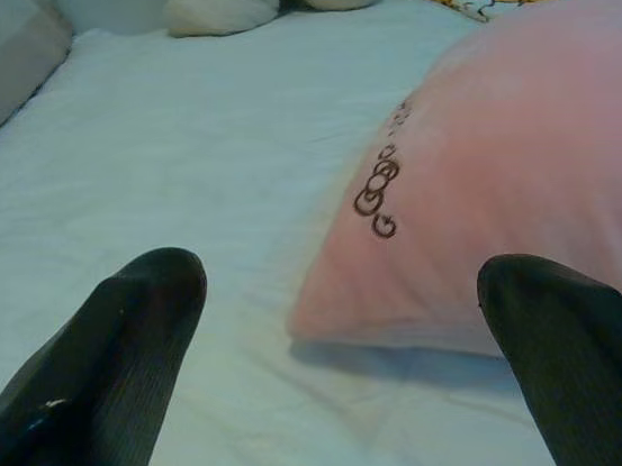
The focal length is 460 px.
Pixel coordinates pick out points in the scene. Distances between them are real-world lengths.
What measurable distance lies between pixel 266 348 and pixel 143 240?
16.3 centimetres

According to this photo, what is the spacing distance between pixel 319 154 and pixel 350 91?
0.174m

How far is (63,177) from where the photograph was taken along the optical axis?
48.2 cm

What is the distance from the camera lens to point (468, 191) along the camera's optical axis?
8.16 inches

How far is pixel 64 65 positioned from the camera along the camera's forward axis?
86.8cm

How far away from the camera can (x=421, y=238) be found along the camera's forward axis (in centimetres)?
21.6

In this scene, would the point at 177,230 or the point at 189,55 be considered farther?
the point at 189,55

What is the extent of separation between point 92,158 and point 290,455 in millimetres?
423

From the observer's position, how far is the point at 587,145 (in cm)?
18.8

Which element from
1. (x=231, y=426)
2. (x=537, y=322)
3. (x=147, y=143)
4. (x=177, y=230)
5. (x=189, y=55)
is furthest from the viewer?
(x=189, y=55)

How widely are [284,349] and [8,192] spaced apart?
1.227ft

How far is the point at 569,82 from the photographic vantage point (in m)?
0.209

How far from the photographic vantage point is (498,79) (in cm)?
23.2

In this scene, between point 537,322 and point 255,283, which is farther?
point 255,283

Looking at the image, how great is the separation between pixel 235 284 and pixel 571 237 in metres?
0.207

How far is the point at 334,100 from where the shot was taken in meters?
0.579

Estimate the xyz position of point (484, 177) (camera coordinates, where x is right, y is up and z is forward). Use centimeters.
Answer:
(7.8, 2.5, 20.5)

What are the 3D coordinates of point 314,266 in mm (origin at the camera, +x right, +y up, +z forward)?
(2, -19, 258)

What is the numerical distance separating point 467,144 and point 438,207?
1.33 inches

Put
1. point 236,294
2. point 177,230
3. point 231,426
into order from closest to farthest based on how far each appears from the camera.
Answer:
point 231,426 < point 236,294 < point 177,230

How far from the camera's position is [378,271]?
228 mm

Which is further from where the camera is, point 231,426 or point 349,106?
point 349,106

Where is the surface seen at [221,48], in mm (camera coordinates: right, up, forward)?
(-164, 337, 832)
